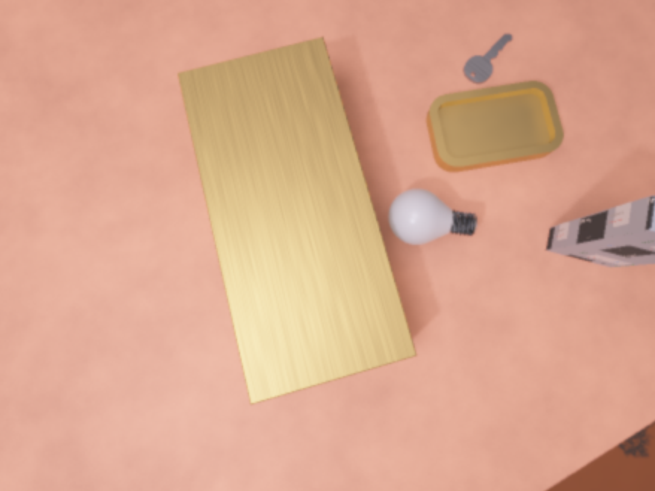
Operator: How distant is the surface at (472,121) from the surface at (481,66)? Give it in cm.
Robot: Approx. 5 centimetres.
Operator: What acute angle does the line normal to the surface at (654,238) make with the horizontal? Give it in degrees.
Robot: Approx. 1 degree.
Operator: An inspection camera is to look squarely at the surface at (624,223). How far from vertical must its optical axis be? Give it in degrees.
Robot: Approx. 90 degrees.
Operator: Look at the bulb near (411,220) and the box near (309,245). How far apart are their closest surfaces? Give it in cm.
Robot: Approx. 1 centimetre.
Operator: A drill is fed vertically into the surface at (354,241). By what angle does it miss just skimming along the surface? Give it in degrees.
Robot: Approx. 90 degrees.
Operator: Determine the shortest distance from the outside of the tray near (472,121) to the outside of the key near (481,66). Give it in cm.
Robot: Approx. 1 centimetre.
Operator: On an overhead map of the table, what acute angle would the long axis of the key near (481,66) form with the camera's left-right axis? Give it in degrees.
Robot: Approx. 47 degrees.
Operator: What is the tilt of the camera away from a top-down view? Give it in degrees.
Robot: Approx. 7 degrees.
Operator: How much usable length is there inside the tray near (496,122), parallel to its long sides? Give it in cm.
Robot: Approx. 8 centimetres.
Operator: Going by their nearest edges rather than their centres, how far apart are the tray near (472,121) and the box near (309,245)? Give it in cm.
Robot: Approx. 6 centimetres.
